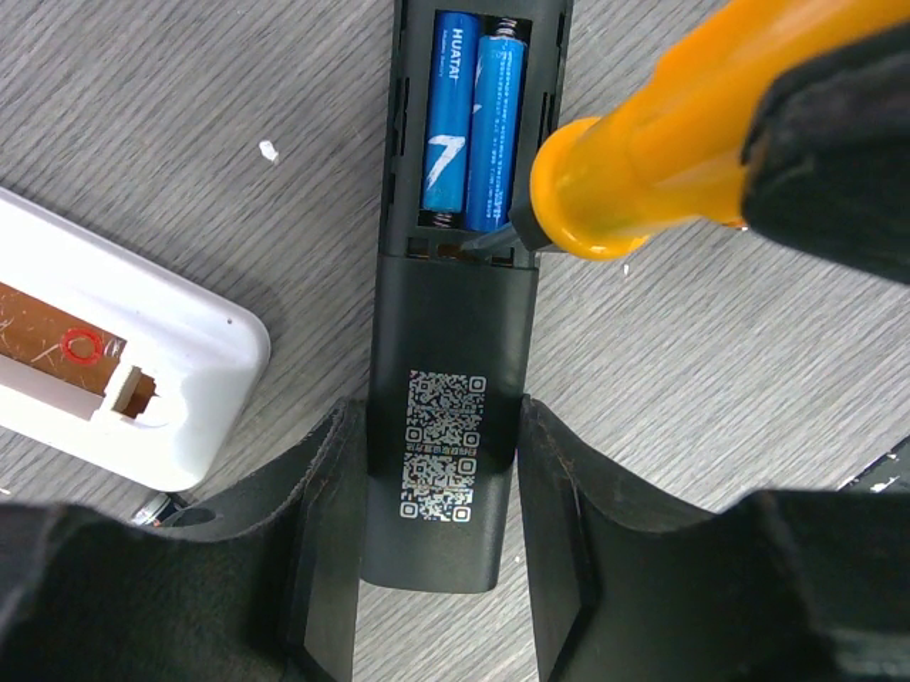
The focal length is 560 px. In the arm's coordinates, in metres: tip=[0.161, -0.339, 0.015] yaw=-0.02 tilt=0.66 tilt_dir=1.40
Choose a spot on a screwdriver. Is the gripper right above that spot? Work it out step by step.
Screwdriver: at (492, 245)
Where the gripper would land: (443, 412)
Error right in the image ~ 0.009 m
Error up in the image ~ 0.044 m
Image right, in the arm's axes = (cos(yaw), sin(yaw)) = (cos(-0.02), sin(-0.02)) = (1.000, -0.020)
Image up, in the arm's axes = (-sin(yaw), cos(yaw)) = (0.020, 1.000)
Move = error right * image right + error up * image up = 0.009 * (1.000, -0.020) + 0.044 * (0.020, 1.000) = (0.010, 0.044) m
New position = tip + move = (0.161, -0.339) + (0.010, 0.044) = (0.171, -0.295) m
Length of the move = sqrt(0.010**2 + 0.044**2) = 0.045 m
Lined up (within 0.02 m)? 0.045 >= 0.02, so no
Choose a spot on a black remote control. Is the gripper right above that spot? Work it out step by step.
Black remote control: at (448, 355)
Where the gripper would land: (443, 412)
Error right in the image ~ 0.000 m
Error up in the image ~ 0.018 m
Image right, in the arm's axes = (cos(yaw), sin(yaw)) = (cos(-0.02), sin(-0.02)) = (1.000, -0.020)
Image up, in the arm's axes = (-sin(yaw), cos(yaw)) = (0.020, 1.000)
Move = error right * image right + error up * image up = 0.000 * (1.000, -0.020) + 0.018 * (0.020, 1.000) = (0.000, 0.018) m
New position = tip + move = (0.161, -0.339) + (0.000, 0.018) = (0.161, -0.321) m
Length of the move = sqrt(0.000**2 + 0.018**2) = 0.018 m
Lined up (within 0.02 m)? 0.018 < 0.02, so yes
